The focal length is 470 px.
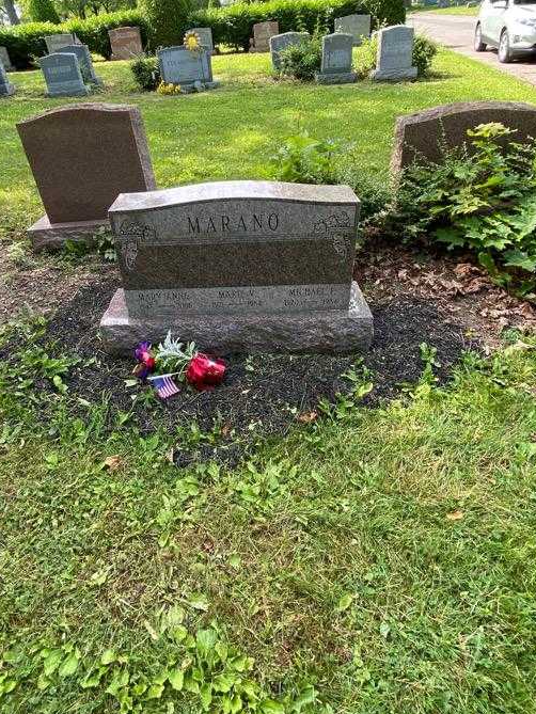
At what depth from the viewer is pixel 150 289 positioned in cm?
274

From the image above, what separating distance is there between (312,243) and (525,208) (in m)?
1.78

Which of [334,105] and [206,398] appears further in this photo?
[334,105]

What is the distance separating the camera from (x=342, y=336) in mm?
2818

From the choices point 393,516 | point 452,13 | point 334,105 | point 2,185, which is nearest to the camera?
point 393,516

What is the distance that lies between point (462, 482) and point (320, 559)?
748 millimetres

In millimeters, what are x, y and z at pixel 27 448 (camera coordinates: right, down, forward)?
(-1226, 449, 2391)

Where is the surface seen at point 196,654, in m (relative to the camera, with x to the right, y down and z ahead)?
(-0.25, 1.00, 1.76)

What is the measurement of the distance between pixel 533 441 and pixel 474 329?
873mm

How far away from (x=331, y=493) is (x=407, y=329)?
1298 millimetres

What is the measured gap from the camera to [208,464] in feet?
7.67

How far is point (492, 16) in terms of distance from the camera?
11648mm

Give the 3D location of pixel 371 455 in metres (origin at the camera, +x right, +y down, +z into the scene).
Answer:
(0.48, 0.44, 2.38)

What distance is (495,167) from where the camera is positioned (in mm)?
3405

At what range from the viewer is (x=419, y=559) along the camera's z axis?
201 cm

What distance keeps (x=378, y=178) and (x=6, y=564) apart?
3875 millimetres

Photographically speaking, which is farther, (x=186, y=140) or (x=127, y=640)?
(x=186, y=140)

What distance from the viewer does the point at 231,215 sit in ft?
7.97

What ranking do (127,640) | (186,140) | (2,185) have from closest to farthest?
(127,640), (2,185), (186,140)

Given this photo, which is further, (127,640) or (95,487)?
(95,487)

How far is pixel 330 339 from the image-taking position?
2.84 m

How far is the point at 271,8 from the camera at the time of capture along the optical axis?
1714cm

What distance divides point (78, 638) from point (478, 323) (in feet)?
8.92
